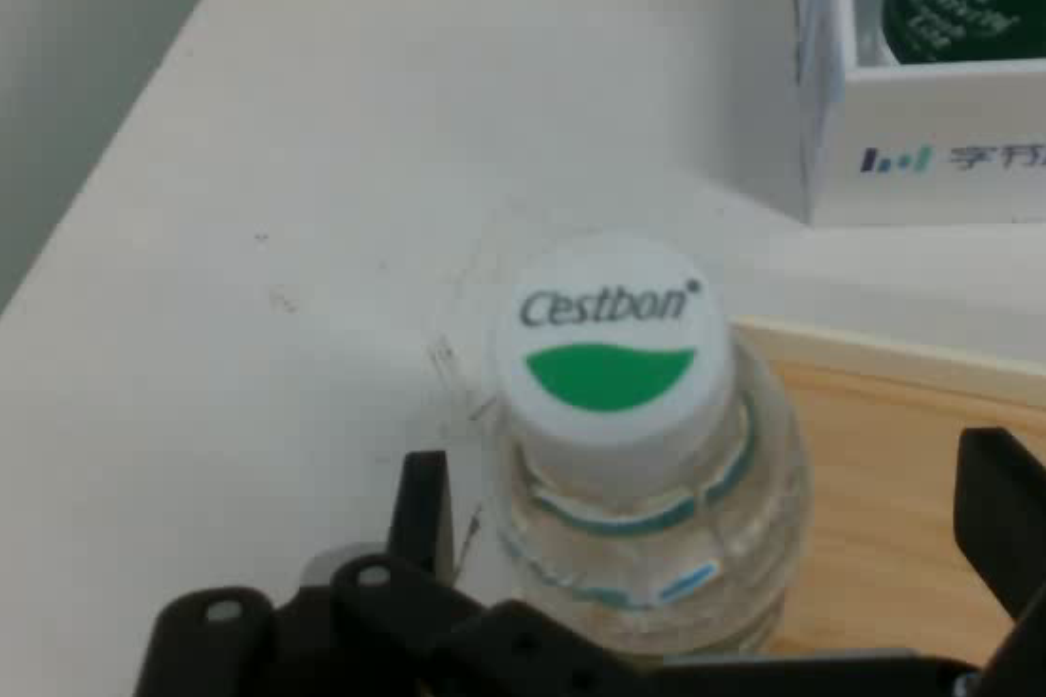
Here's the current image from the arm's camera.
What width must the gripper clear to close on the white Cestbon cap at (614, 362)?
1.2 inches.
